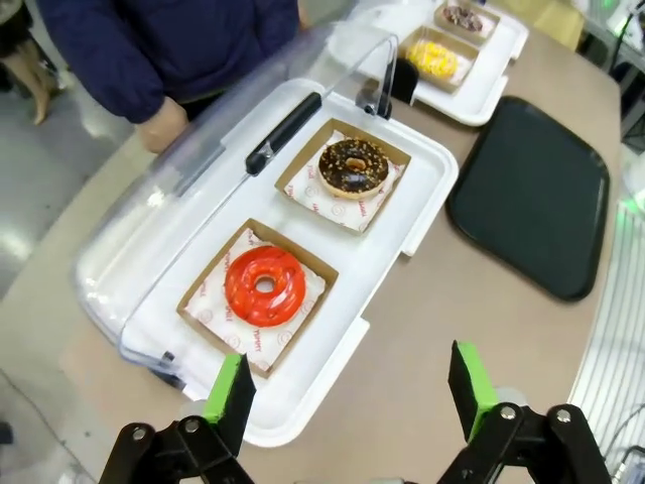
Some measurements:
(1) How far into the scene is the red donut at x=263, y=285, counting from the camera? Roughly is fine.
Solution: 42 cm, roughly.
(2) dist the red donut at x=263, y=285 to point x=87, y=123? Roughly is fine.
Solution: Looks like 191 cm.
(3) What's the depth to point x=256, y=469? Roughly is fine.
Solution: That's 35 cm.
